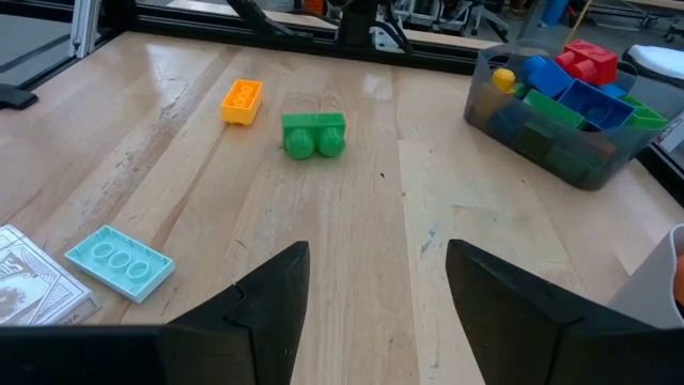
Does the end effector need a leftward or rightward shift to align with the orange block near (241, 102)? left
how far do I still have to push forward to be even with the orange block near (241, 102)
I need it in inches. 11.6
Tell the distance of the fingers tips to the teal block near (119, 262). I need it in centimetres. 20.7
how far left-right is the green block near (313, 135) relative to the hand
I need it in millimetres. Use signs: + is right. -41
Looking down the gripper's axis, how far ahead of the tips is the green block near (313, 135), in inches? 9.7
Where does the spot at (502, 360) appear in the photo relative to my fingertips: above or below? below
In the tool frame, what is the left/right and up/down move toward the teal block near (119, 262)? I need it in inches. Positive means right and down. (-6.4, 2.7)
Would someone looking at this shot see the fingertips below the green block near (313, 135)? yes
